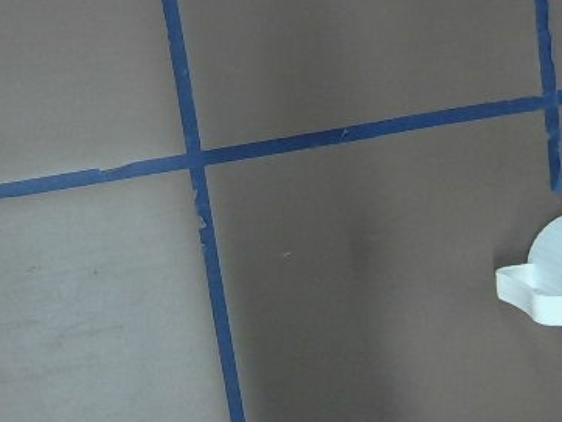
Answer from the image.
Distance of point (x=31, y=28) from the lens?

Somewhere near 0.452 m.

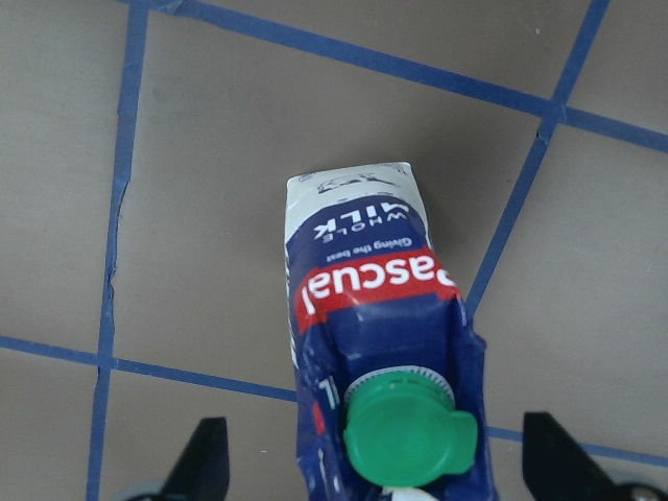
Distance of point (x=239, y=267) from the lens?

Somewhere near 0.318 m.

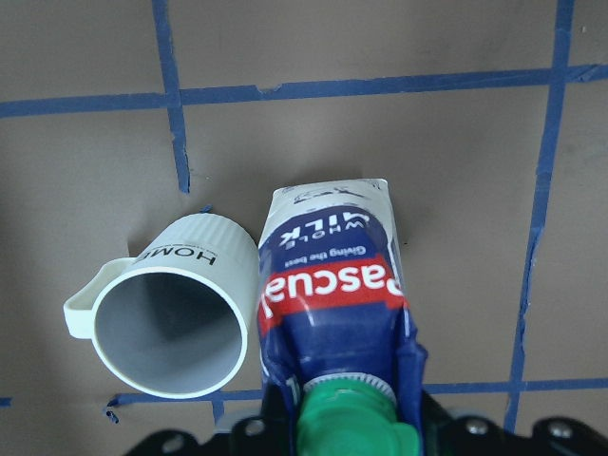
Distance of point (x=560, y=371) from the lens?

Somewhere near 0.352 m.

